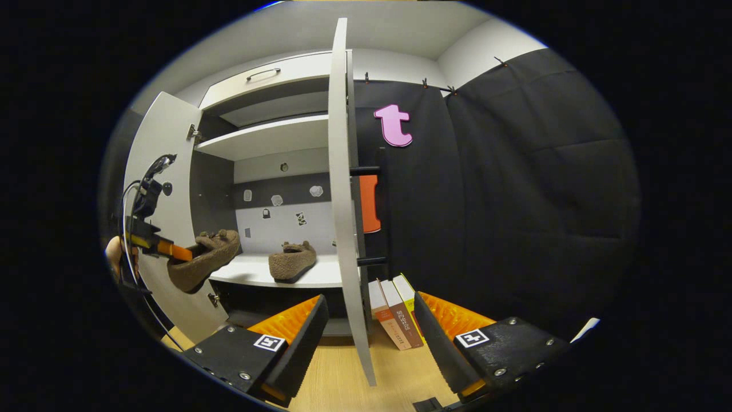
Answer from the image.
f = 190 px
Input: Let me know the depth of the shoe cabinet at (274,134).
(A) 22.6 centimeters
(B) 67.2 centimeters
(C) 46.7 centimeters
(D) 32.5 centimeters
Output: C
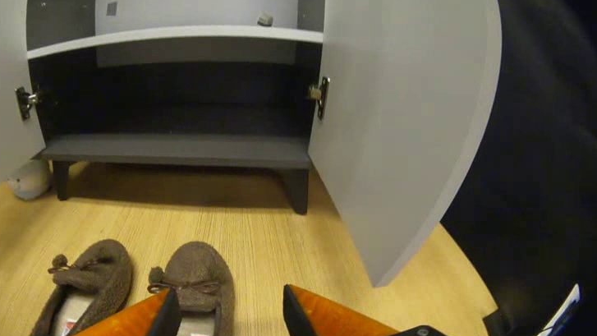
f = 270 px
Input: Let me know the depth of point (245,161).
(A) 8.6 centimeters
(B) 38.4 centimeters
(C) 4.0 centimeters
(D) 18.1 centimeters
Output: B
